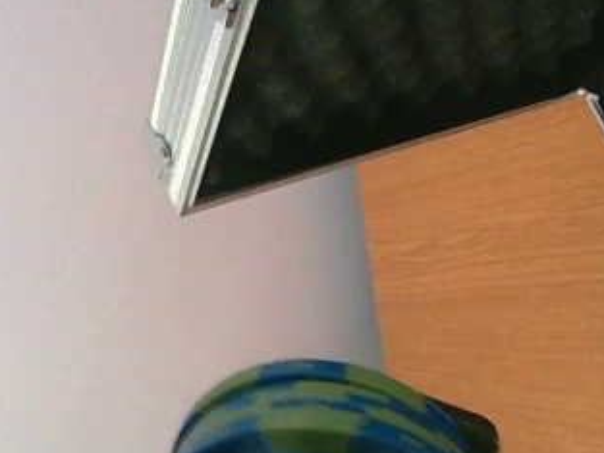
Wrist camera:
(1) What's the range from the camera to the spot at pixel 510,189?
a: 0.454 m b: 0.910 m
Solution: a
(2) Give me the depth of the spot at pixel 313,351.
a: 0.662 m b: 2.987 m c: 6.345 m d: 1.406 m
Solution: a
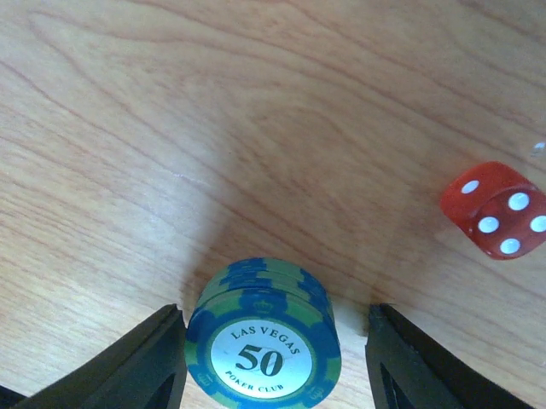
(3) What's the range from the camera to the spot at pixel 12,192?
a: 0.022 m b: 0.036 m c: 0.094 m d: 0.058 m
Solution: c
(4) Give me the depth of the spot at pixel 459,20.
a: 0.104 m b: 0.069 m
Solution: b
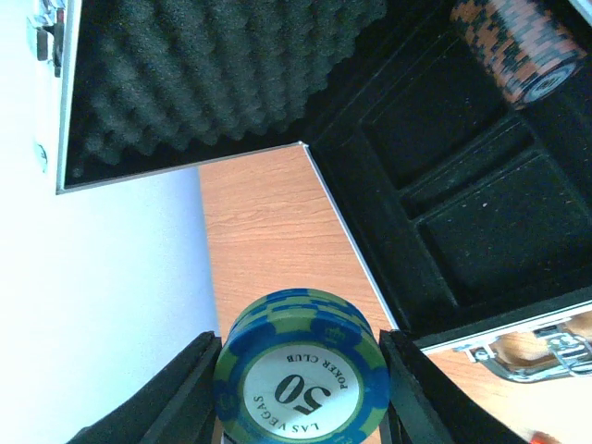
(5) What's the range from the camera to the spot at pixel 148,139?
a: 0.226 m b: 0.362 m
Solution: a
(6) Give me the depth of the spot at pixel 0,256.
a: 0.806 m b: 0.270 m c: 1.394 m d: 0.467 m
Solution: d
